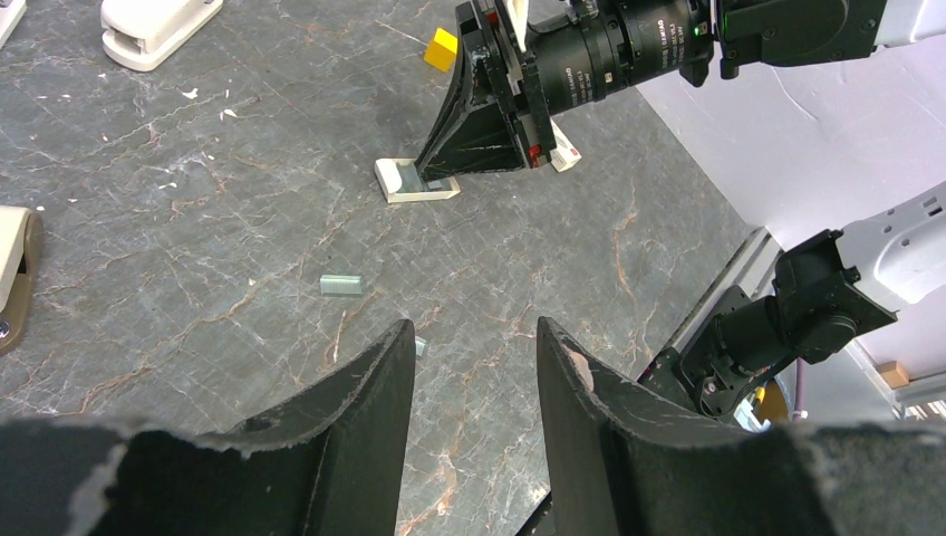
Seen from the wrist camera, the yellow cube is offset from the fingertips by 1.2 inches left.
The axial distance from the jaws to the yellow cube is 14.7 inches.
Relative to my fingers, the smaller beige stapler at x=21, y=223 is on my left.
